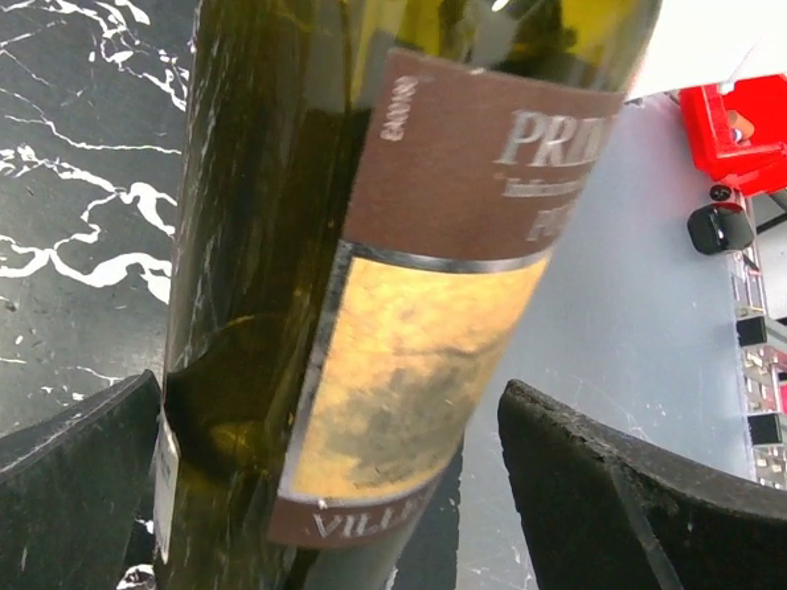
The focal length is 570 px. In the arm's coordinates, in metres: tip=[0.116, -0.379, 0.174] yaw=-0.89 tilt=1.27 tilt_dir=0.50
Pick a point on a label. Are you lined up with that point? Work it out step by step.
Label: at (486, 139)
Where the gripper would land if lowered vertically: (324, 391)
Offset right in the picture ≈ -0.024 m (as if seen from straight overhead; perspective puts the point's pixel right of the landing spot)
Offset up in the picture ≈ 0.015 m
Picture right, in the arm's axes = (cos(yaw), sin(yaw)) = (cos(-0.89), sin(-0.89)) = (0.629, -0.777)
Picture up, in the arm's axes = (-sin(yaw), cos(yaw)) = (0.777, 0.629)
Move = offset right × picture right + offset up × picture up = -0.024 × (0.629, -0.777) + 0.015 × (0.777, 0.629) = (-0.003, 0.028) m
Goal = tip + move = (0.116, -0.379) + (-0.003, 0.028) = (0.113, -0.351) m
Length of the move = √((-0.003)² + 0.028²) = 0.028 m
Lined up (within 0.02 m)? 0.028 ≥ 0.02, so no
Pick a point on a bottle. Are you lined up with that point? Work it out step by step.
Bottle: at (400, 119)
Where the gripper would land if lowered vertically: (324, 391)
Offset right in the picture ≈ -0.035 m (as if seen from straight overhead; perspective puts the point's pixel right of the landing spot)
Offset up in the picture ≈ 0.017 m
Picture right, in the arm's axes = (cos(yaw), sin(yaw)) = (cos(-0.89), sin(-0.89)) = (0.629, -0.777)
Picture up, in the arm's axes = (-sin(yaw), cos(yaw)) = (0.777, 0.629)
Move = offset right × picture right + offset up × picture up = -0.035 × (0.629, -0.777) + 0.017 × (0.777, 0.629) = (-0.009, 0.038) m
Goal = tip + move = (0.116, -0.379) + (-0.009, 0.038) = (0.107, -0.341) m
Length of the move = √((-0.009)² + 0.038²) = 0.039 m
Lined up (within 0.02 m)? 0.039 ≥ 0.02, so no
